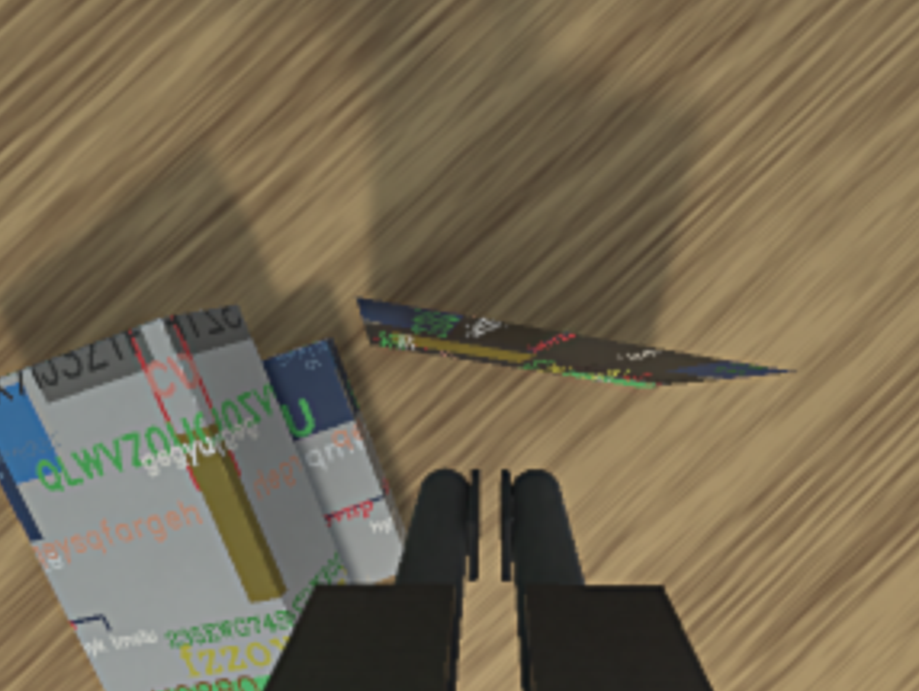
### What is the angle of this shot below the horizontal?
84 deg

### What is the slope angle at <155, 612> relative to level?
21 deg

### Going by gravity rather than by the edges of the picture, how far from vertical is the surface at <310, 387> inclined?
90 deg

